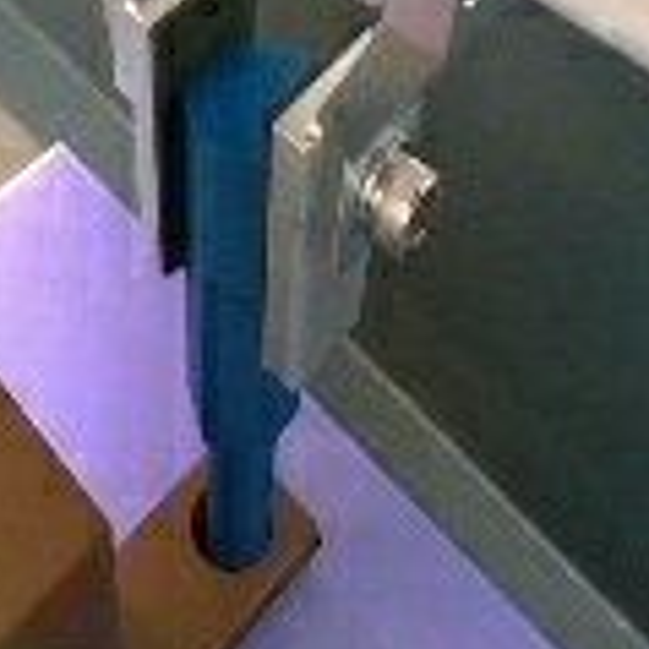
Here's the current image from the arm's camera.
Is pixel (335,8) or is pixel (79,57) the farther one from the camera?
A: pixel (79,57)
B: pixel (335,8)
A
Measure pixel (335,8) to pixel (62,329), straight line.
A: 348 mm
B: 119 mm
C: 204 mm
D: 594 mm
B
which is nearer, pixel (488,384) or pixel (62,329)
A: pixel (488,384)
B: pixel (62,329)
B
I'd like the distance from the camera to pixel (586,199).
A: 141 mm
B: 255 mm
B
From pixel (586,199), how far is pixel (553,499)?
A: 128 mm
B: 41 mm
C: 228 mm
D: 72 mm
D
Length of the straight line joining pixel (488,384) and pixel (346,8)?
A: 54 mm
B: 101 mm
B
